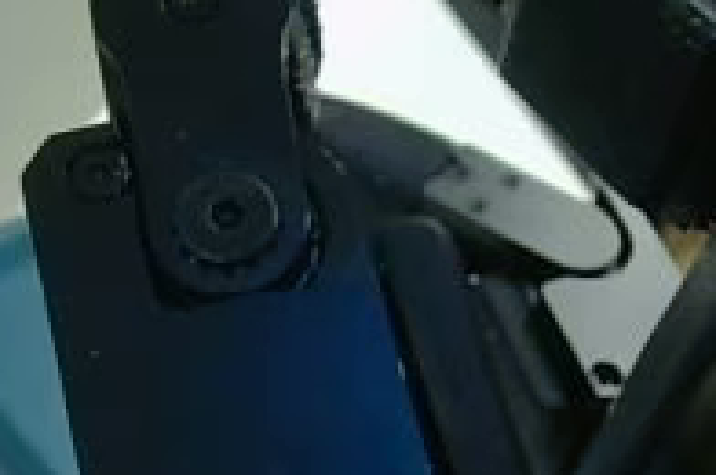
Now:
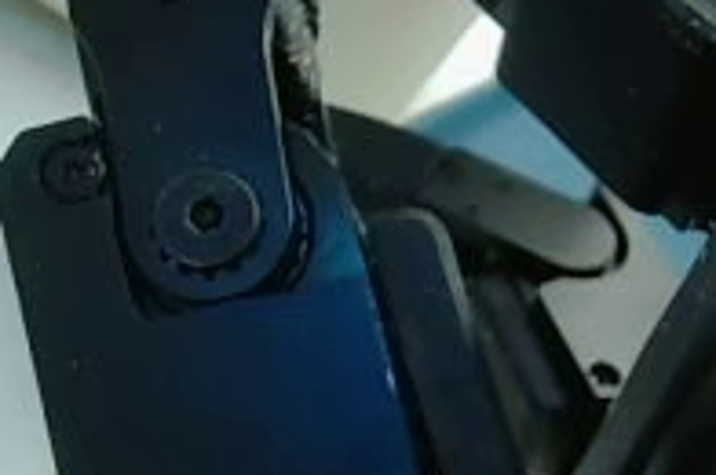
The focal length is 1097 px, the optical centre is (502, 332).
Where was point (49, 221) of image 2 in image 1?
on the gripper
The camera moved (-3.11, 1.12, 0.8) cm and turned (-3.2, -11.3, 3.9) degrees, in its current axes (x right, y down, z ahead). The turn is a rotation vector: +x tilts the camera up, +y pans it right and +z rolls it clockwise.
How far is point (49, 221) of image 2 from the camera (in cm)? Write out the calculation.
In image 1: it moves with the camera, so can't triangulate
Depth ≈ 7.3 cm
